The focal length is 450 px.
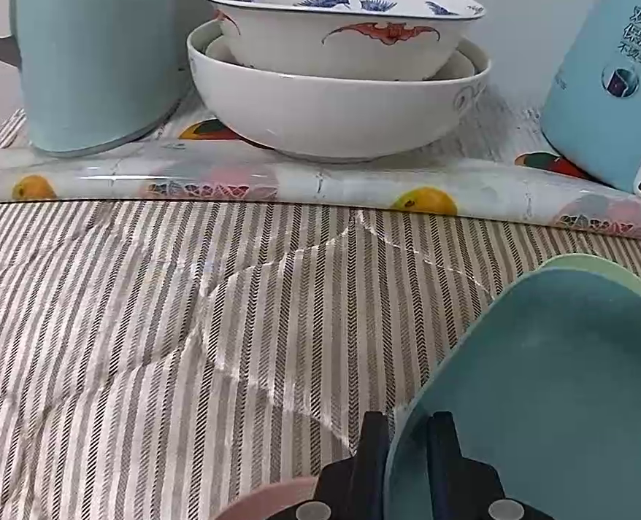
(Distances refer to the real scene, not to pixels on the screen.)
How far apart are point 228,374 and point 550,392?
0.434 feet

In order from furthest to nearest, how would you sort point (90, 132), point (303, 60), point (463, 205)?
point (90, 132)
point (463, 205)
point (303, 60)

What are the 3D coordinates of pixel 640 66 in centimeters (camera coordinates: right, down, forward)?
(21.2, -14.6, 23.4)

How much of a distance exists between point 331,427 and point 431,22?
200mm

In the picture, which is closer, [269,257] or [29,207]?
[269,257]

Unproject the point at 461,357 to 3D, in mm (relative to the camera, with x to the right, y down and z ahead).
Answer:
(43, 30, 130)

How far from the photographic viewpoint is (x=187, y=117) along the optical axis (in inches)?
12.70

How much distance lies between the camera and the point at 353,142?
23.6 centimetres

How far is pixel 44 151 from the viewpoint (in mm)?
282

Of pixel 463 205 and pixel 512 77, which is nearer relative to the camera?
pixel 463 205

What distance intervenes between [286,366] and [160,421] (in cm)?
6.1

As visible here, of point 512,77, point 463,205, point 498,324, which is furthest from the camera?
point 512,77

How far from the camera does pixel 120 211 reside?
255 millimetres

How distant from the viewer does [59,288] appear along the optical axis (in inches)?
8.45

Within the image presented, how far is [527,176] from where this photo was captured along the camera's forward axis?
26.3 cm

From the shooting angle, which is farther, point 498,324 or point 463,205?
point 463,205

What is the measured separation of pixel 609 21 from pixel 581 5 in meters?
0.104

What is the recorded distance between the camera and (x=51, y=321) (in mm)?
201

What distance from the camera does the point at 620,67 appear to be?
246 millimetres

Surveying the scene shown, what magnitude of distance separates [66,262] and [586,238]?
0.323 meters

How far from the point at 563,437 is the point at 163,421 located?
0.159 metres

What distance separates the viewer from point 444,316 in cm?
21.3

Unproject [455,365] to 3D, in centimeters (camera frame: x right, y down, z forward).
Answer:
(4.0, 3.2, 12.8)
